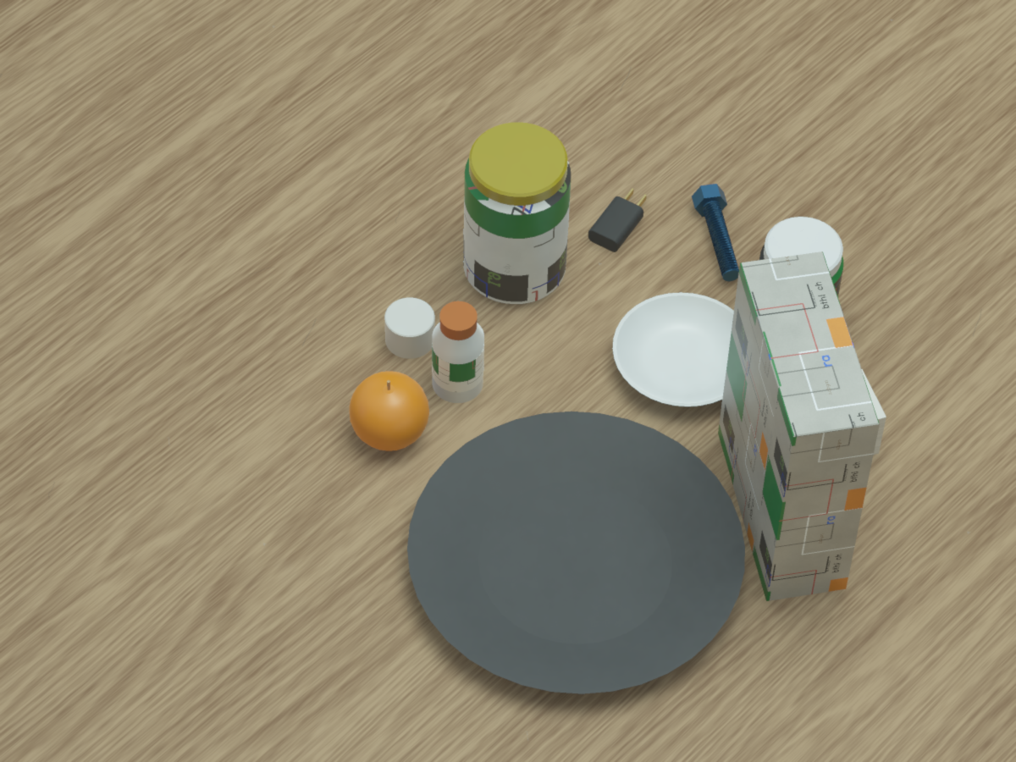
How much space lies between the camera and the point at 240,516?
2394 mm

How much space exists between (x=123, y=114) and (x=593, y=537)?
602 mm

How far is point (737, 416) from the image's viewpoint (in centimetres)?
236.3

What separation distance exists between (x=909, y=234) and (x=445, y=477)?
0.481 m

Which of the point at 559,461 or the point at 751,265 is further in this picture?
the point at 559,461

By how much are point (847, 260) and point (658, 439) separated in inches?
10.53

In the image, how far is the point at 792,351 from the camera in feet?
7.295

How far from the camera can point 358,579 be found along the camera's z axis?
2360mm

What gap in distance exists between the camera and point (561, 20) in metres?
2.725

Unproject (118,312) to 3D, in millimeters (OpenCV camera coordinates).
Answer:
(-326, -57, 2514)

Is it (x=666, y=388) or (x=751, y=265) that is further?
(x=666, y=388)

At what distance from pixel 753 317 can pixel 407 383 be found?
0.308 m

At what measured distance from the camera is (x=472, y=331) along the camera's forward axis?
240.7 centimetres

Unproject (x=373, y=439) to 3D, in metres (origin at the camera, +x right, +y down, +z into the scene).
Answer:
(-0.107, 0.047, 2.403)

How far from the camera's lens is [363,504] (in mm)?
2403

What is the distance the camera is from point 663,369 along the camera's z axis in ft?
8.153

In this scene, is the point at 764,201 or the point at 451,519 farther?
the point at 764,201
